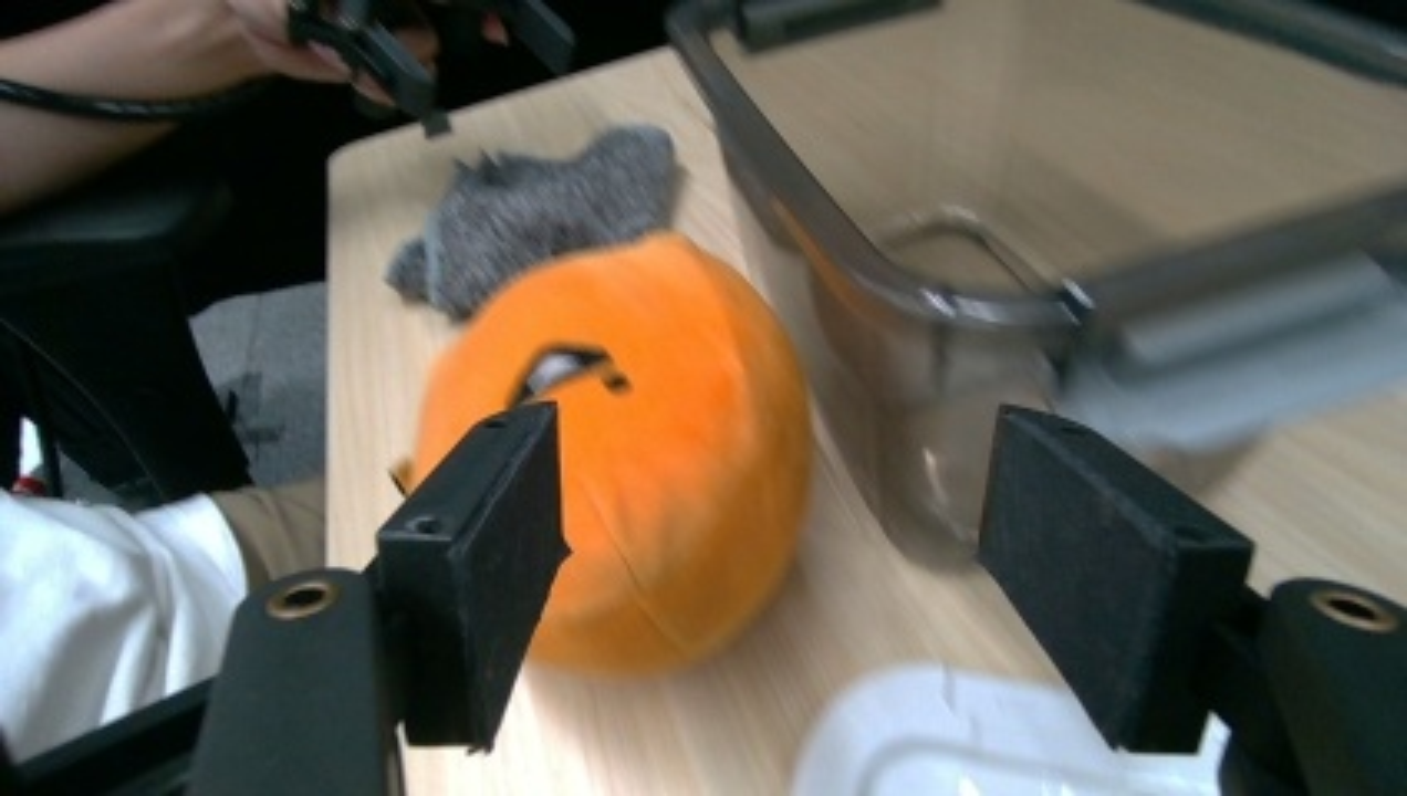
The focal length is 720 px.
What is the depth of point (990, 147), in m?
0.36
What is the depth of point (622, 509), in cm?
16.1
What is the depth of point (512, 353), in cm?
18.8
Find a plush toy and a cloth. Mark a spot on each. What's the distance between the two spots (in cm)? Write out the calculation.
Plush toy: at (628, 333), depth ≈ 18.4 cm
Cloth: at (529, 207), depth ≈ 36.1 cm
Difference in the image plane ≈ 10.4 cm
Depth difference = 36.1 - 18.4 = 17.7 cm
Straight-line distance = √(difference in the image plane² + depth difference²) = √(10.4² + 17.7²) = 20.5 cm
